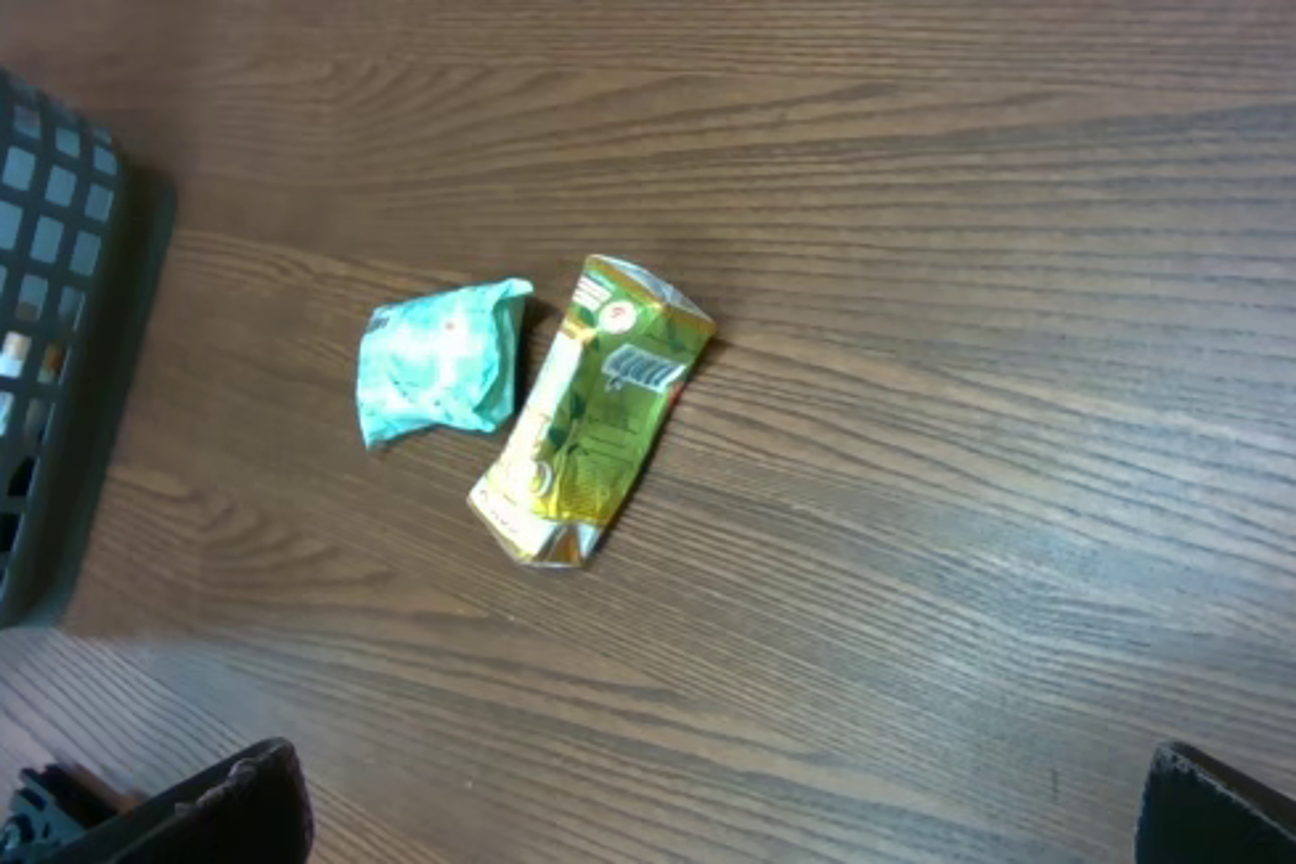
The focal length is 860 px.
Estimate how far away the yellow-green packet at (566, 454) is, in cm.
36.8
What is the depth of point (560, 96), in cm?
46.2
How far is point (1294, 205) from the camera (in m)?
0.305
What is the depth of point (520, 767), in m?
0.411
